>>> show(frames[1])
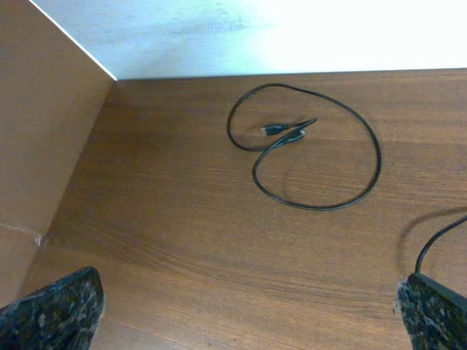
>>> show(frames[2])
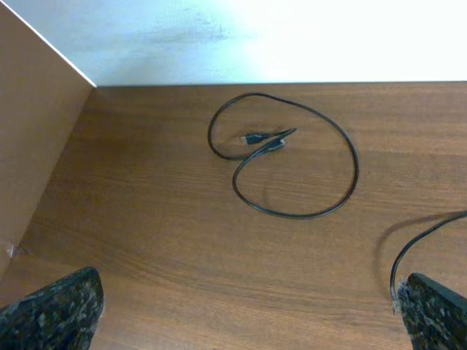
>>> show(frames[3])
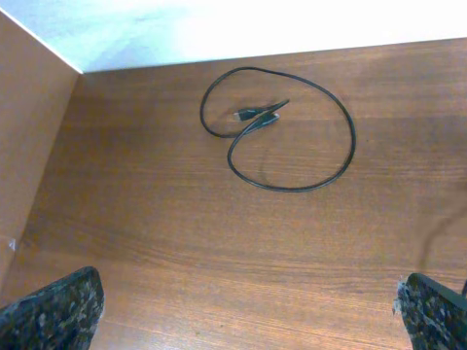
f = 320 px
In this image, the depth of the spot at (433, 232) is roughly 16 inches.
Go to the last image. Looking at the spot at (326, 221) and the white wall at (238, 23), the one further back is the white wall at (238, 23).
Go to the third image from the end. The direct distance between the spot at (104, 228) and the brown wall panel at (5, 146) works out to 9 inches.
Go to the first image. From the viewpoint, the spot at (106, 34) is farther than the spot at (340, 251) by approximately 9 inches.
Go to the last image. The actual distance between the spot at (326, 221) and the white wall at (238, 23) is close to 15 inches.
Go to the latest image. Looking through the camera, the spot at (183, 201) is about 23 inches away.
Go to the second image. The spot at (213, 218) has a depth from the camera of 22 inches.
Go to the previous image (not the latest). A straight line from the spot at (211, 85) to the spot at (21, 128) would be 16 inches long.
